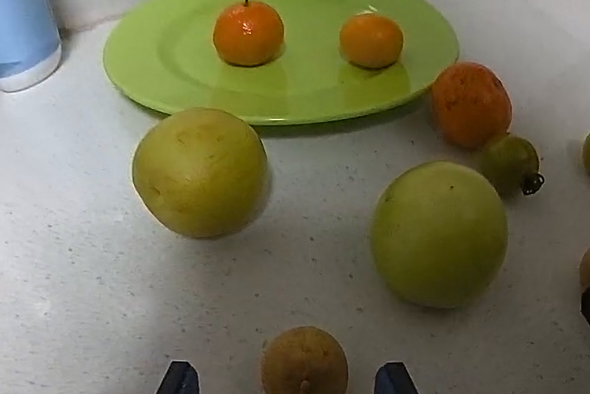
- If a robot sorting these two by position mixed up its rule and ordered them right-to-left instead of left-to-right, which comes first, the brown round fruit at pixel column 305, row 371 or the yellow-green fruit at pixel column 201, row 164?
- The brown round fruit.
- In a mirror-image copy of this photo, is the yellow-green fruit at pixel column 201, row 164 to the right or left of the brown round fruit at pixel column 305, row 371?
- Right.
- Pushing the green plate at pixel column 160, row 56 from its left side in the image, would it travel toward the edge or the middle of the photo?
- The middle.
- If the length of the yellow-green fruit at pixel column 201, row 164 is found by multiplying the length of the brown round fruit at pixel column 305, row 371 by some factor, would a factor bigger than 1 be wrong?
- No.
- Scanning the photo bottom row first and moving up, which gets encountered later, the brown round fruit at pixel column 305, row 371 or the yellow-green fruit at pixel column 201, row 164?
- The yellow-green fruit.
